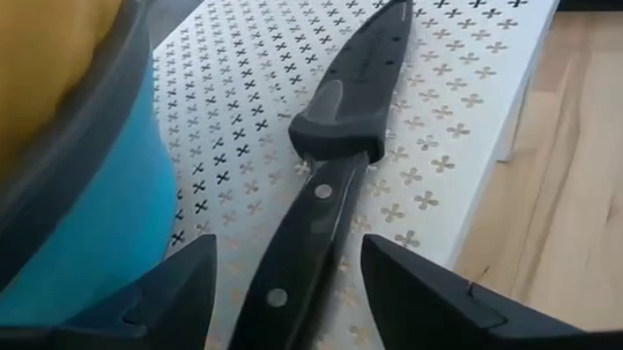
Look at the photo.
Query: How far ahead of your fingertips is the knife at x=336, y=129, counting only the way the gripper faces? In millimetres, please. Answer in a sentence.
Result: The axial distance from the jaws to the knife at x=336, y=129 is 22 mm.
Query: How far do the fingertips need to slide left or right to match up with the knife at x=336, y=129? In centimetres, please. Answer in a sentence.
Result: To line the gripper up with the knife at x=336, y=129, it needs to move 1.4 cm right.
